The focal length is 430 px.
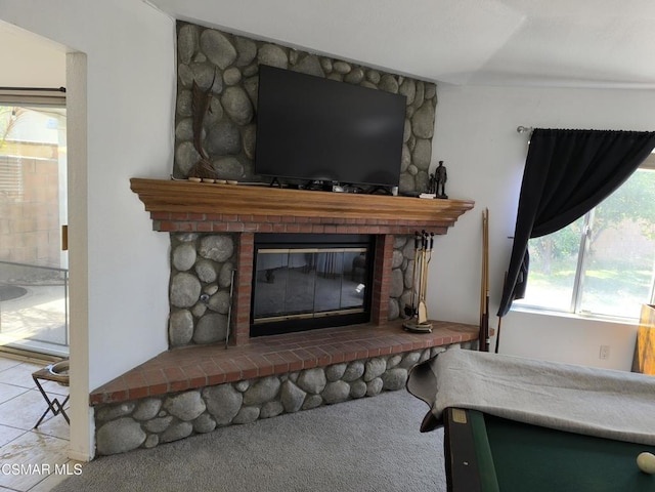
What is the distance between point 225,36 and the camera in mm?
2775

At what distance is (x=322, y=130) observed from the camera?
10.3ft

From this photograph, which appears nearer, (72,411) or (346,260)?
(72,411)

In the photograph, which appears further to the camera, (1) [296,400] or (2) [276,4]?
(1) [296,400]

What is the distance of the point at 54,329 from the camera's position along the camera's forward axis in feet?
11.3

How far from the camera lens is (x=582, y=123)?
3498 millimetres

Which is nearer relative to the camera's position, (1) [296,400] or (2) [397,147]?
(1) [296,400]

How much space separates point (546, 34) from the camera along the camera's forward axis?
2613mm

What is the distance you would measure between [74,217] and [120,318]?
61 cm

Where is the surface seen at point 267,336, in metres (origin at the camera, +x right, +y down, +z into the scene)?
(-0.45, 0.68, 3.19)

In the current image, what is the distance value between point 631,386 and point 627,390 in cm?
2

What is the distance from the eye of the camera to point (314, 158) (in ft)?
10.2

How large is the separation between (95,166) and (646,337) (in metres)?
4.02

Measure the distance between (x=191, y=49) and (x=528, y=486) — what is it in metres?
2.80

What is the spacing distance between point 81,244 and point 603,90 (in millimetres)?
3927

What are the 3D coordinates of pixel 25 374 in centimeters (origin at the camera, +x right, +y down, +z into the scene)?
(-224, 95, 315)

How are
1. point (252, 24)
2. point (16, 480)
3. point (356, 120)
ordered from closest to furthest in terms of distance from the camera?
point (16, 480) < point (252, 24) < point (356, 120)

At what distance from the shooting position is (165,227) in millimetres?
2609

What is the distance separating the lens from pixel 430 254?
3.79 metres

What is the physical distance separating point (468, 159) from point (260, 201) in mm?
1982

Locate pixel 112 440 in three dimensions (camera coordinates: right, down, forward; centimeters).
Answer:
(-115, 104, 227)

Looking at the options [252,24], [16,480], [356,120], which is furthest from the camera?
[356,120]

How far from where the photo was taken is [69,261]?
216 cm
